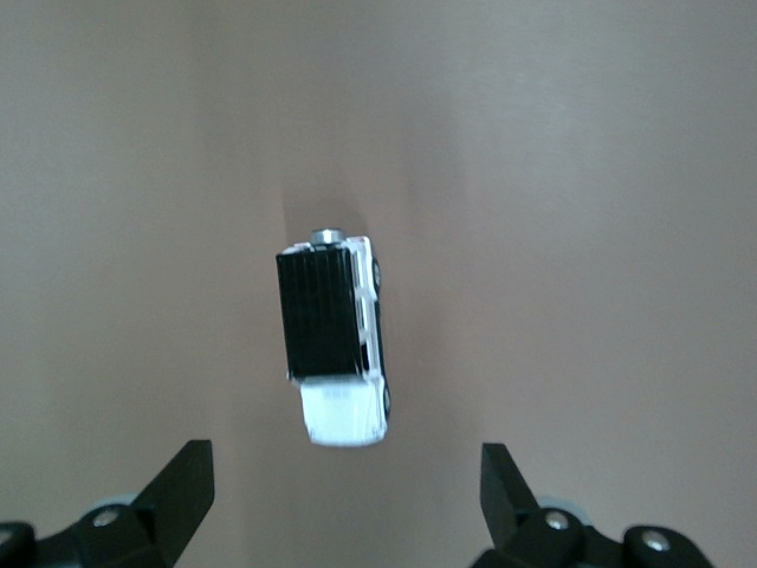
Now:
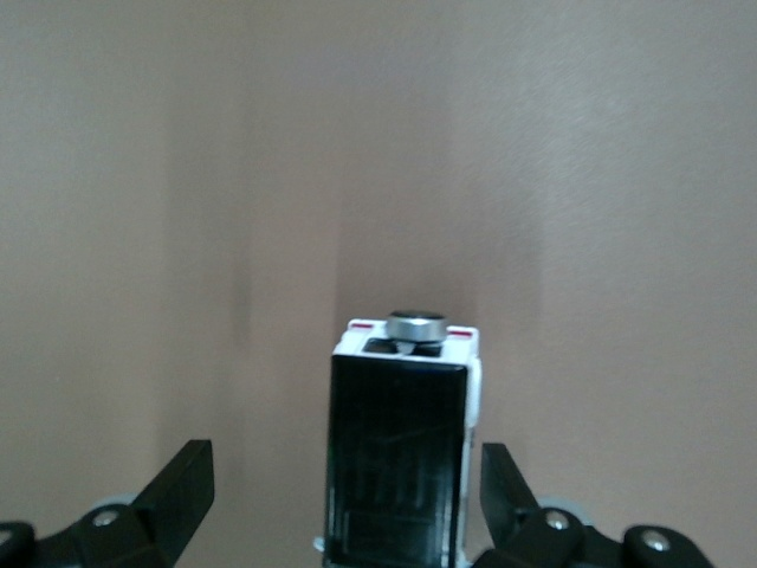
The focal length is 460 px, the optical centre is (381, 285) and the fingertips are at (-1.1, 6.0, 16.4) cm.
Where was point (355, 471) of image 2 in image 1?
[297, 318]
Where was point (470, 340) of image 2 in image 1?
[362, 243]
